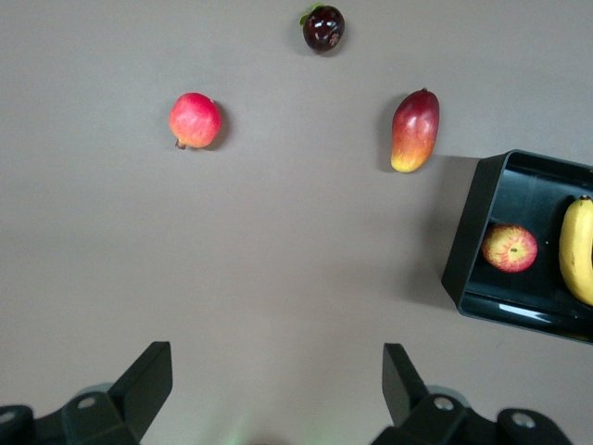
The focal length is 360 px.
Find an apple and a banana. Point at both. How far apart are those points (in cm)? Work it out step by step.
Apple: pixel (510, 246), depth: about 53.1 cm
Banana: pixel (577, 224), depth: about 54.9 cm
Offset in the image plane: about 12.0 cm
Depth offset = 54.9 - 53.1 = 1.8 cm
Straight-line distance = sqrt(offset in the image plane^2 + depth offset^2) = sqrt(12.0^2 + 1.8^2) = 12.1 cm
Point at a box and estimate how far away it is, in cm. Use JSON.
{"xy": [525, 189], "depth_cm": 58.1}
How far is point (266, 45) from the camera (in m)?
0.560
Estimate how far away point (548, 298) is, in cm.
61.2
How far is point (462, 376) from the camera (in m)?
0.644
